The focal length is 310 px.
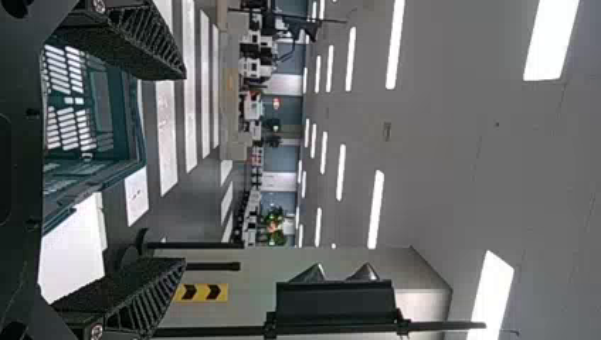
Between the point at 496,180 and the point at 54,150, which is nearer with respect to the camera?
the point at 54,150

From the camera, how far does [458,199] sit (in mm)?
2617

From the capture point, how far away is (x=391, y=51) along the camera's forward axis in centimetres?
414.3

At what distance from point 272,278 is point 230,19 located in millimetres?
5329

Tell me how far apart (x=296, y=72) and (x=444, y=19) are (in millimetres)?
10104

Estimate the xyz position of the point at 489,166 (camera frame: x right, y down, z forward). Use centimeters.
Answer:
(138.8, -1.5, 224.2)

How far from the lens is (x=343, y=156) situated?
6.705 metres

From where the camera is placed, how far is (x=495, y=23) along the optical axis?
223.2 cm

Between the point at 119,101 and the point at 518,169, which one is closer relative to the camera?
the point at 119,101

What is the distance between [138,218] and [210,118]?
3.157 m

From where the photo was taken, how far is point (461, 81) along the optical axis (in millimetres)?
2630

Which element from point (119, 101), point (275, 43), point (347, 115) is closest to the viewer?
point (119, 101)

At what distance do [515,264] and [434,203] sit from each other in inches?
41.58

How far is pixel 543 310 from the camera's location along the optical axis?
1.753 m

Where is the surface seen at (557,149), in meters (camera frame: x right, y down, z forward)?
(1.437, -0.107, 1.701)

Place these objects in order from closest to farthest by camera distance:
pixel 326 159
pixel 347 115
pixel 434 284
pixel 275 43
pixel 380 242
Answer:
pixel 434 284
pixel 380 242
pixel 347 115
pixel 326 159
pixel 275 43

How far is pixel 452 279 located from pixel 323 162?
6287 mm

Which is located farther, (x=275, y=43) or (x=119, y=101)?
(x=275, y=43)

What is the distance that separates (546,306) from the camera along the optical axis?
1.741m

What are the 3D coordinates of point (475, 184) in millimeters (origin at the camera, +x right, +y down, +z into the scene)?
(1374, 128, 2402)

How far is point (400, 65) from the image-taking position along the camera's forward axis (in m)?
3.912

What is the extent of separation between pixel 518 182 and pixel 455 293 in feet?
3.824

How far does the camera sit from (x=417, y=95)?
3.422m
